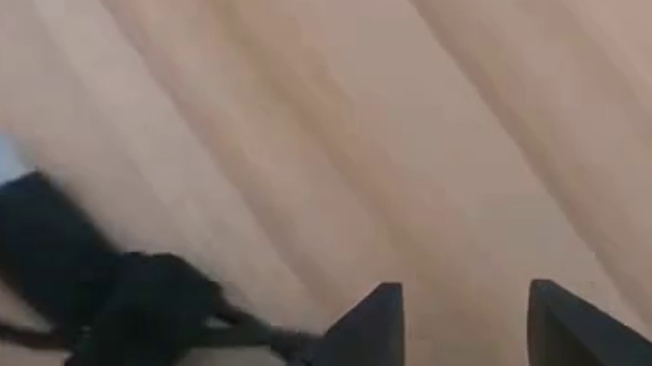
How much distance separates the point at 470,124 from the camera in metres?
0.13

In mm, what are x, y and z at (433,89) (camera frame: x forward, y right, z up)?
(136, 25, 21)

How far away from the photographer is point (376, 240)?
0.13 meters

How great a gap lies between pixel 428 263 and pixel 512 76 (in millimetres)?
48

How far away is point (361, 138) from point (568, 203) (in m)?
0.05

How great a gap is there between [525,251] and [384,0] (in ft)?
0.22

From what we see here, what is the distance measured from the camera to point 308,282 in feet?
0.42

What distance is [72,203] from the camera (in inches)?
5.35

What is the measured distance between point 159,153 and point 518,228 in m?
0.08

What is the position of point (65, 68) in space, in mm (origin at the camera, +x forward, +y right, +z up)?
(143, -56, 25)

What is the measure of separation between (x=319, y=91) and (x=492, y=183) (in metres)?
0.04

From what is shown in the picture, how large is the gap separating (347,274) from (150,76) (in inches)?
2.46

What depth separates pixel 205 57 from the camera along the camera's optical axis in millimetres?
141

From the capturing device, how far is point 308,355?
0.07 meters

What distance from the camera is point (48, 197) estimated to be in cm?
13.1

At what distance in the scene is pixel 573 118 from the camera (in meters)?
0.13

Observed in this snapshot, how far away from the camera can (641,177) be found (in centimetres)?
12.8

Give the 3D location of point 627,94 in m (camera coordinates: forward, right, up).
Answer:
(0.132, 0.071, 0.021)
